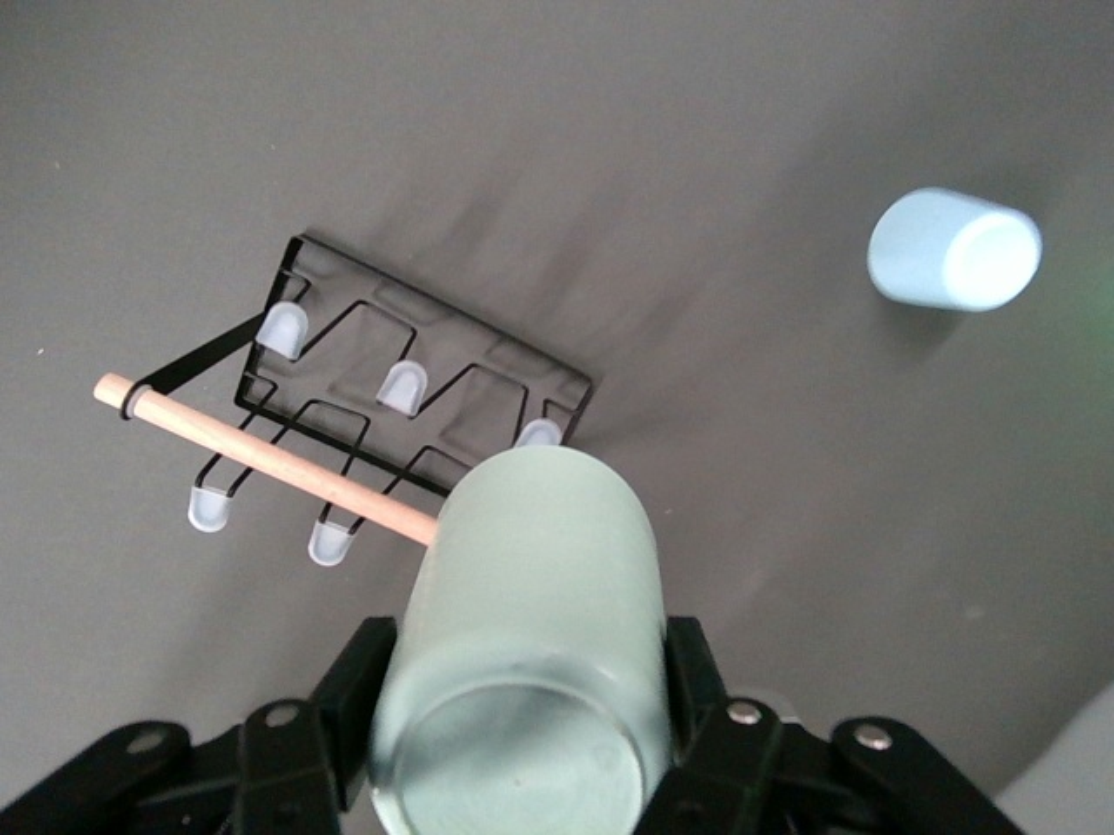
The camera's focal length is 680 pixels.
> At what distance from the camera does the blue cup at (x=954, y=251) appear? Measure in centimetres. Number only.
38.8
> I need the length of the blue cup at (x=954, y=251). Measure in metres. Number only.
0.103
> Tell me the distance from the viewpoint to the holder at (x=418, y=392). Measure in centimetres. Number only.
32.9
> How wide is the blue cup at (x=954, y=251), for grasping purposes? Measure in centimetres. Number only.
6.9
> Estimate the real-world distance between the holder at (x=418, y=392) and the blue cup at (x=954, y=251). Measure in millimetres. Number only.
315
